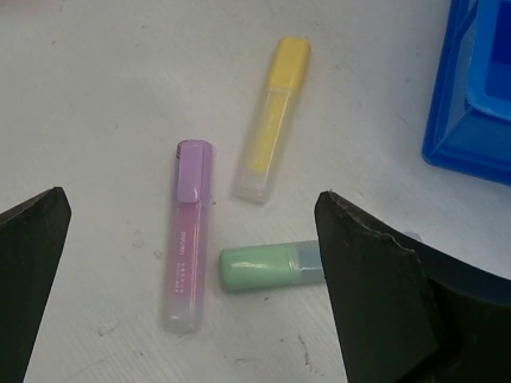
Prompt: Scanning this photo from top to bottom, which do you reach first, the purple highlighter at [189, 233] or the yellow highlighter at [270, 113]?
A) the purple highlighter
B) the yellow highlighter
Response: B

Prompt: Spin the picture a full turn in its own plane. Which side of the purple highlighter at [189, 233] is the yellow highlighter at [270, 113] on then, left or right?
A) right
B) left
Response: A

Prompt: Which way would a fan aimed from the yellow highlighter at [270, 113] at the purple highlighter at [189, 233] push the air, left or right as seen by the camera?
A) right
B) left
Response: B

Prompt: Rotating the picture 90 degrees counterclockwise, which would sit farther right, the purple highlighter at [189, 233] or the yellow highlighter at [270, 113]?
A) the yellow highlighter
B) the purple highlighter
Response: B

